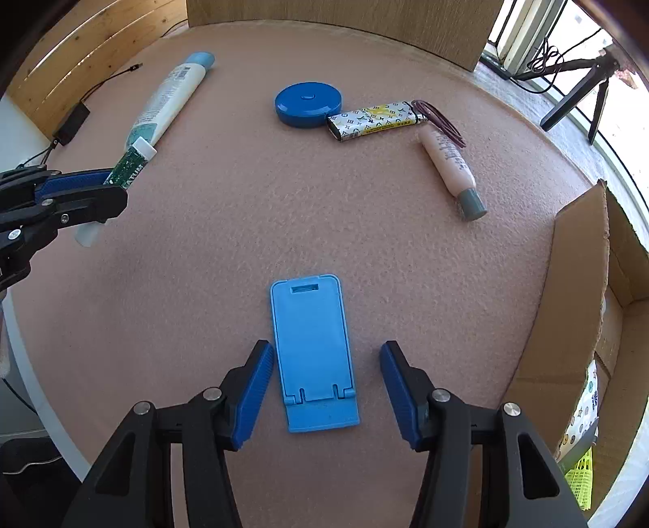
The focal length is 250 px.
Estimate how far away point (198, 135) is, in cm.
15.7
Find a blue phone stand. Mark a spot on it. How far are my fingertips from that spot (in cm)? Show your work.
Where the fingertips would meet: at (327, 351), depth ≈ 12.9 cm
Blue phone stand: at (314, 353), depth ≈ 11.9 cm
Ahead = object depth - fingertip depth = 11.9 - 12.9 = -1.0 cm
Right of the fingertips ≈ -0.7 cm
Down from the fingertips ≈ -0.2 cm
Total distance = sqrt(ahead^2 + right^2 + down^2) = sqrt((-1.0)^2 + (-0.7)^2 + (-0.2)^2) = 1.2 cm
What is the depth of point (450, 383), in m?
0.12
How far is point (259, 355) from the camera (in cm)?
10.4
